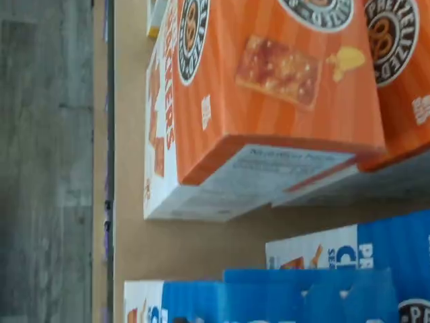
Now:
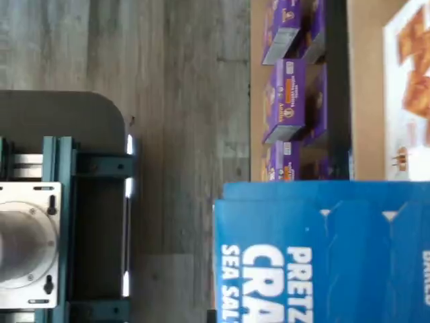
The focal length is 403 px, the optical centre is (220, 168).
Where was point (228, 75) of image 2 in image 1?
[71, 122]
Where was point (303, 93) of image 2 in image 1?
hidden
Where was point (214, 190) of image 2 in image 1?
[53, 243]
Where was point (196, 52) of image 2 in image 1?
[36, 98]
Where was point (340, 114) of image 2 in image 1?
[109, 151]
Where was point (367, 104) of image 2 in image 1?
[126, 140]
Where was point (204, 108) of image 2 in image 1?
[43, 155]
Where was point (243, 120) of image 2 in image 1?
[87, 168]
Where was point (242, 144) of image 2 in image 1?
[85, 191]
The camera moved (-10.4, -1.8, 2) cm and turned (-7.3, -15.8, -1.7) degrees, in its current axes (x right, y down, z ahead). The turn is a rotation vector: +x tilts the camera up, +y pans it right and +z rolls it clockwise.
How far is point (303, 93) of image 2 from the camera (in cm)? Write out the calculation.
Same point in image 1: hidden, so can't triangulate
Depth by eye ≈ 81.3 cm
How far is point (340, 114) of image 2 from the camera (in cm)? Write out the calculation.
Same point in image 1: (109, 151)
Lens distortion: small
Corrected for the turn = (109, 151) rotated by (7.3, 15.8, 1.7) degrees = (224, 99)
Disparity in x = 224 - 340 = -116 px
Pixels from centre = 224 - 220 = 4 px
Depth = (focal length · move right - pixels from centre · move ahead) / disparity = (403 · (-10.4) - 4 · 2) / (-116) = (-4191.2 - 8) / (-116) = -4199.2 / (-116) = 36.2 cm
